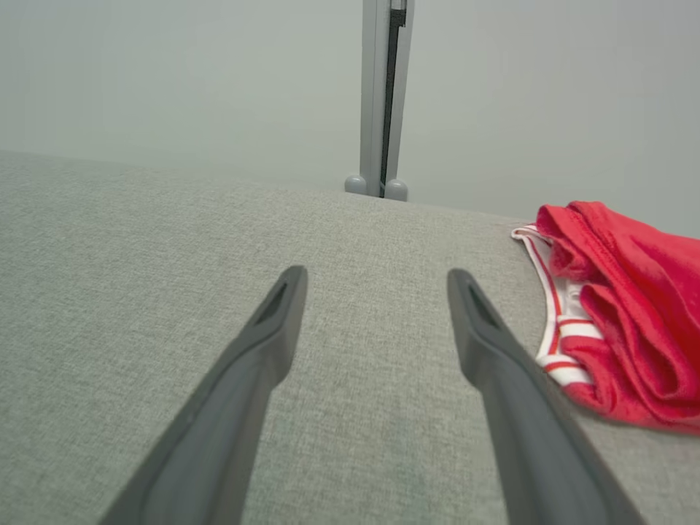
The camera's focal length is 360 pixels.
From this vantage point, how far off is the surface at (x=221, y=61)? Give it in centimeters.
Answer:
55.6 cm
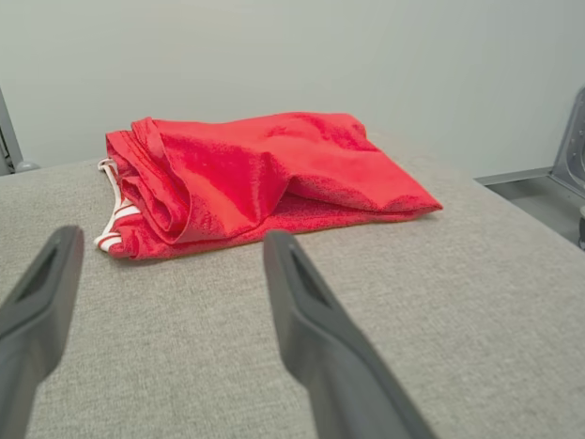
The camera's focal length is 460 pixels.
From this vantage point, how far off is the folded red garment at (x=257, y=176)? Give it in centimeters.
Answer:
29.2 cm
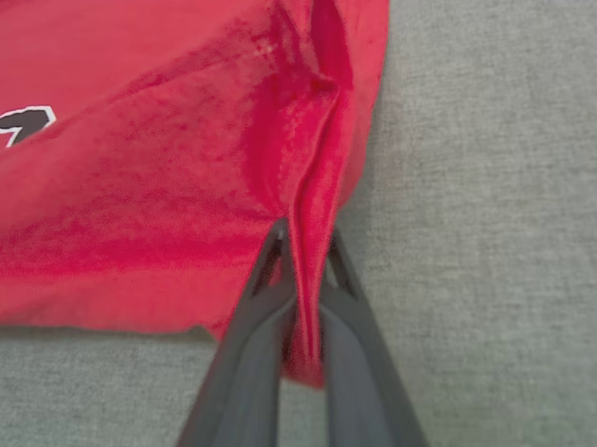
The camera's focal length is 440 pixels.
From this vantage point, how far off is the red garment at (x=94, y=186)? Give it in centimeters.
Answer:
14.2 cm
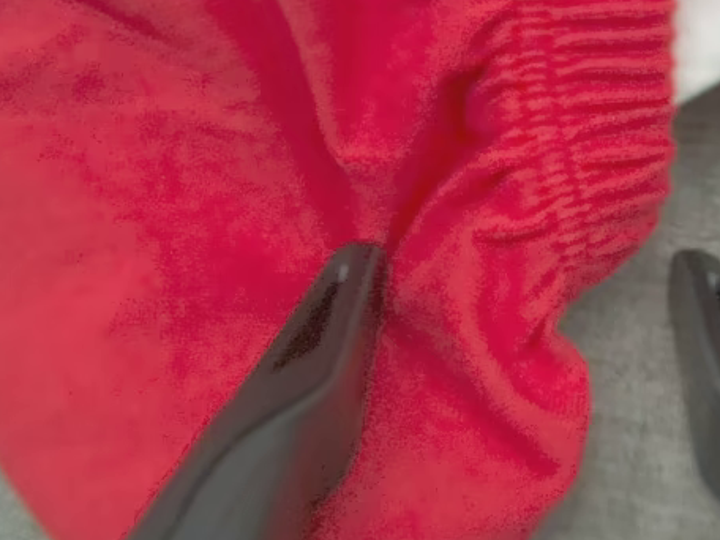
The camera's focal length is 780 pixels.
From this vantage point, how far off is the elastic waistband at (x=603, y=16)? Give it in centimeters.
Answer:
8.1 cm
